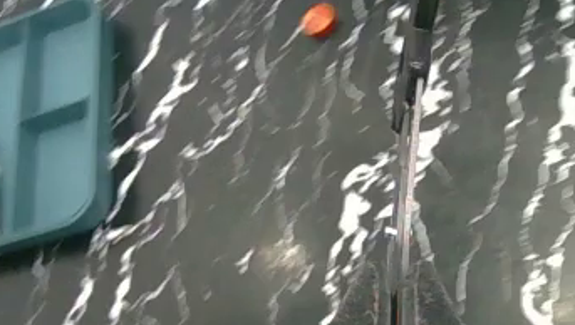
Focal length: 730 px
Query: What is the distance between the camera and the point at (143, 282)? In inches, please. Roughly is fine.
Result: 22 inches
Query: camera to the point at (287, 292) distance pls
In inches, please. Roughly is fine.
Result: 20 inches
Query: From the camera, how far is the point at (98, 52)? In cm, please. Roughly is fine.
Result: 63 centimeters
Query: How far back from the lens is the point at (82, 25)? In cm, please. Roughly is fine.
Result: 69 centimeters
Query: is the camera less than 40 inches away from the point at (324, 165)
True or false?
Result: true
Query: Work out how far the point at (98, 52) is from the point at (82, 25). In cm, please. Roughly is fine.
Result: 7 centimeters
